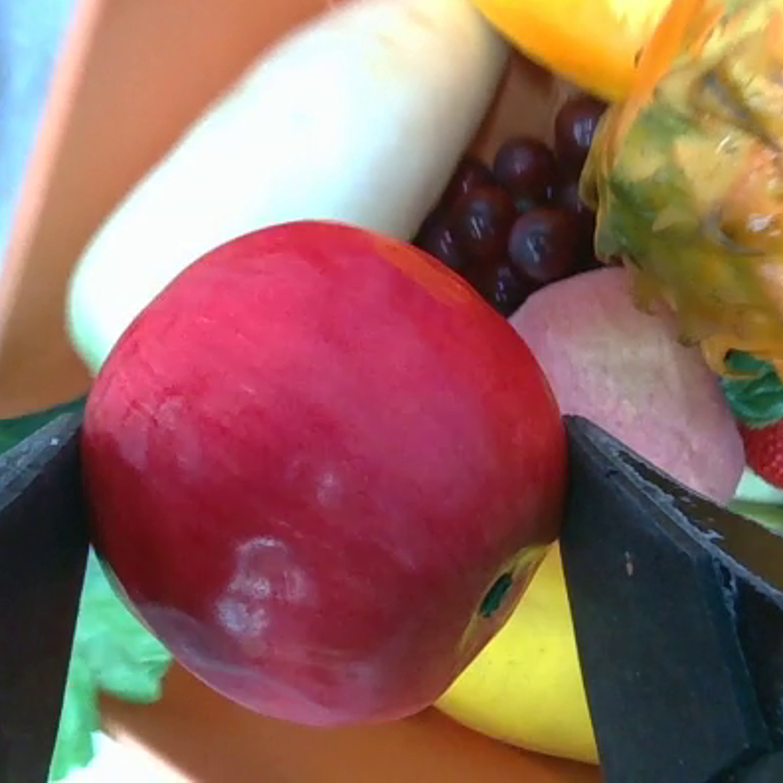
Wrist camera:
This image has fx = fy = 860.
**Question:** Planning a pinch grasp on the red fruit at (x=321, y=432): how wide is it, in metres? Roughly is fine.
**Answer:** 0.07 m

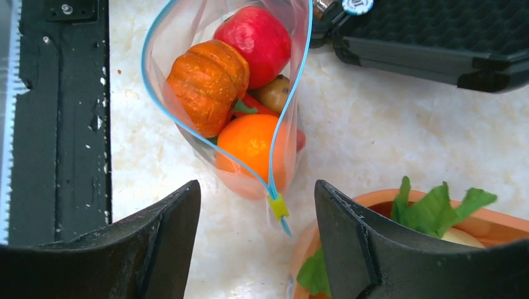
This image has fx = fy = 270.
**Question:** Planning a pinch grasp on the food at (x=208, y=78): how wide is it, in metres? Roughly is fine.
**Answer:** 0.05 m

